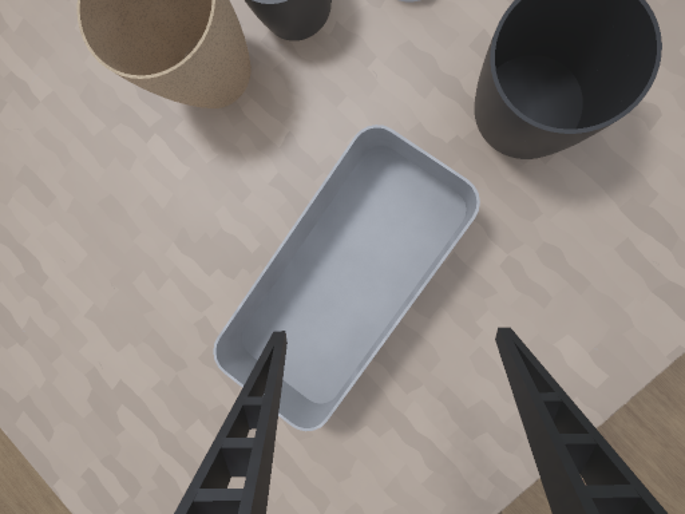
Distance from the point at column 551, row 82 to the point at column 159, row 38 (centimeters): 31.8 centimetres
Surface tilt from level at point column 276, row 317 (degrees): 0 deg
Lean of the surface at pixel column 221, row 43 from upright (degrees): 3 deg
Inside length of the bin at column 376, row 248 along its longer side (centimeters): 21.3 centimetres
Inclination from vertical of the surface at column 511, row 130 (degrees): 1 deg
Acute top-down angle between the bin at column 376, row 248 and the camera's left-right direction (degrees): 55 deg
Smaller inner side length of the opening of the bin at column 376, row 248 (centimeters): 9.8 centimetres
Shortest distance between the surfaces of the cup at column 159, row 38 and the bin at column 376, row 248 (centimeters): 10.4 centimetres
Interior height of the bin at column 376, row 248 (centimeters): 5.2 centimetres
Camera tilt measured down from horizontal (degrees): 82 deg
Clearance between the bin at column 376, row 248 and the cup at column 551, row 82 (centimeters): 3.9 centimetres
